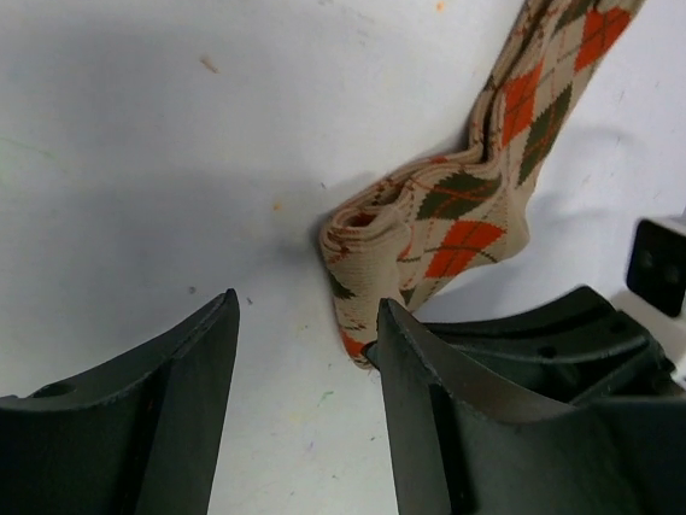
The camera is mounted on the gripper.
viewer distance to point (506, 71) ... 0.23 m.
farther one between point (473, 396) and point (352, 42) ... Point (352, 42).
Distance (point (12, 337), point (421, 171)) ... 0.16 m.
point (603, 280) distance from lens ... 0.45 m.
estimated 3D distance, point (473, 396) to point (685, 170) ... 0.55 m.
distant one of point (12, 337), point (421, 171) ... Point (421, 171).
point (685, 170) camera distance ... 0.50 m.
